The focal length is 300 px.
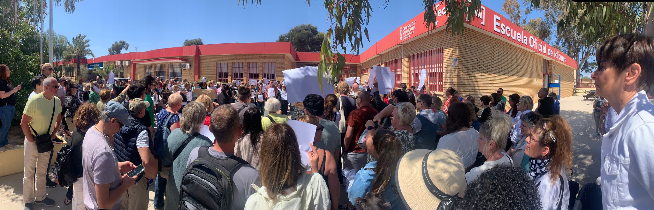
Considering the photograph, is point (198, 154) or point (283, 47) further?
point (283, 47)

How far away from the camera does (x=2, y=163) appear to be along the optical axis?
4938 mm

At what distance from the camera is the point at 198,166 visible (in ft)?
6.04

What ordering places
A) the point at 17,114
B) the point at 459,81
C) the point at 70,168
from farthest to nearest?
the point at 459,81
the point at 17,114
the point at 70,168

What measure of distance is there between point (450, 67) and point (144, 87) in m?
9.06

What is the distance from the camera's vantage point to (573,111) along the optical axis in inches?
629

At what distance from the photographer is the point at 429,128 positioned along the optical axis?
4.04 meters

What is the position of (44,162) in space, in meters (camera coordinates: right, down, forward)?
(-3.72, 0.75, 4.01)

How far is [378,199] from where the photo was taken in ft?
6.86

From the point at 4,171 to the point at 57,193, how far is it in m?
1.49

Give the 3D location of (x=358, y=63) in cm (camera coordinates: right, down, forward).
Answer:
(277, -367, 2680)

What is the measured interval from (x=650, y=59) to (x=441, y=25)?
937 centimetres

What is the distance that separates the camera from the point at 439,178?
1.65m

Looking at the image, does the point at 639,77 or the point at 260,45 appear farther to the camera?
the point at 260,45

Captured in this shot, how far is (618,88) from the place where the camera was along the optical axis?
1.34m

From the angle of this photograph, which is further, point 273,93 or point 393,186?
point 273,93

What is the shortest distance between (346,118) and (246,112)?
9.48ft

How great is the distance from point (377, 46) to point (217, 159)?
1733cm

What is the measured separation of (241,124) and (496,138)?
2518 millimetres

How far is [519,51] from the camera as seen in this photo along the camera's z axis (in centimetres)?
1502

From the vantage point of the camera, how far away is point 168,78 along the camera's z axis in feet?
90.3

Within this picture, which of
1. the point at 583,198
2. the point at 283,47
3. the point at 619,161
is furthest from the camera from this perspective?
the point at 283,47

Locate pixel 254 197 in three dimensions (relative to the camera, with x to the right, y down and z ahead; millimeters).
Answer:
(-431, 550, 1805)
